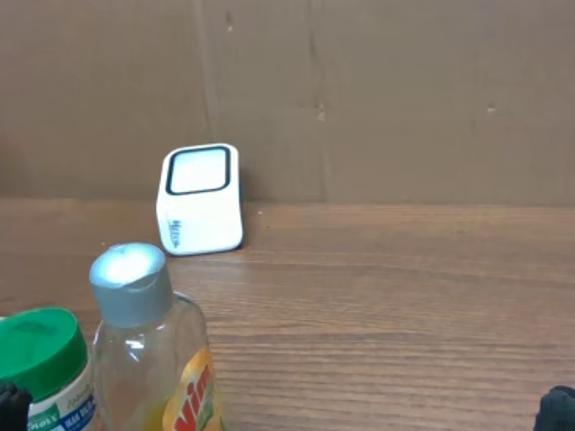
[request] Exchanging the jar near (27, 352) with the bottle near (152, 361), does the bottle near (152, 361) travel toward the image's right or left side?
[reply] Left.
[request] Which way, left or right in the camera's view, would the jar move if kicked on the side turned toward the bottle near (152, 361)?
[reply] Left.
